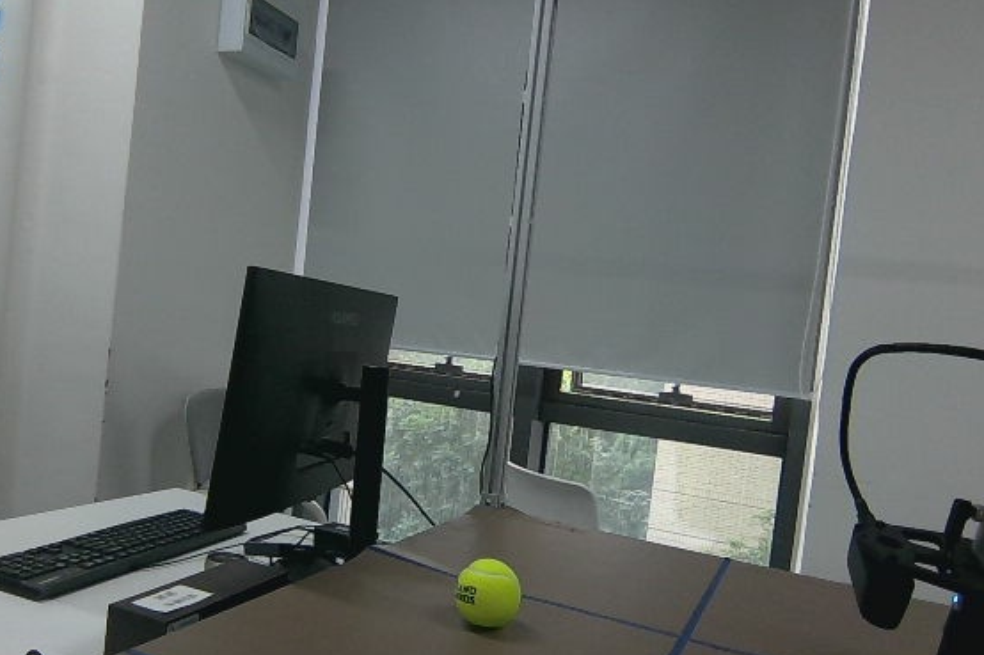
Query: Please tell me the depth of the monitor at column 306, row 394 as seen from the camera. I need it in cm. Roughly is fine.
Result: 113 cm.
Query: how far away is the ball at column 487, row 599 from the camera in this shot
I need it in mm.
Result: 834 mm.
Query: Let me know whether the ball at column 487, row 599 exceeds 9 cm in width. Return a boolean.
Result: False
